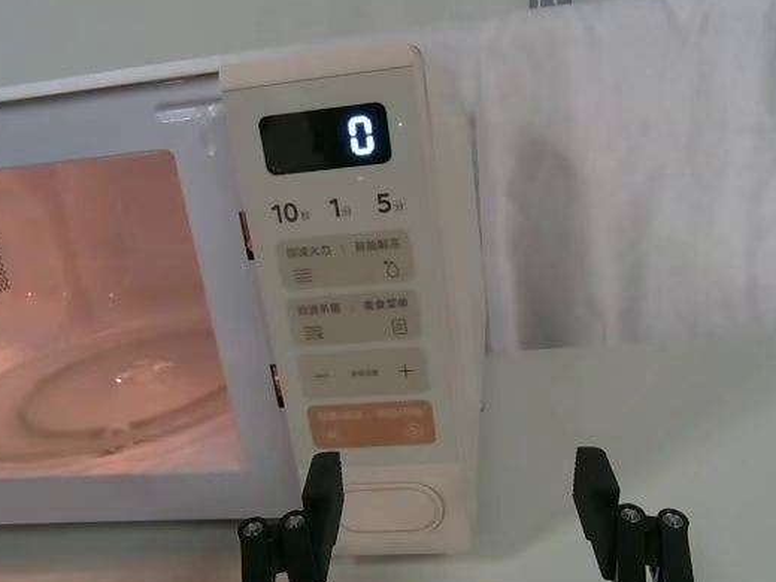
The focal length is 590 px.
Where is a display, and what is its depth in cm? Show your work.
Location: (329, 139)
Endpoints: (263, 147), (389, 131)
Size in pixels = √((389 - 263)² + (147 - 131)²) = 127 px
Actual size ≈ 5.2 cm
Depth = focal length × actual size / size in pixels = 590 × 5.2 / 127 = 24.2 cm
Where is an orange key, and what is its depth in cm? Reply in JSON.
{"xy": [373, 427], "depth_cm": 27.1}
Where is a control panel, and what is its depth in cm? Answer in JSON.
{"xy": [387, 506], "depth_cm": 28.4}
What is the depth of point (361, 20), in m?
0.711
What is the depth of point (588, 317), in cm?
61.0
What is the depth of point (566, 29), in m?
0.536
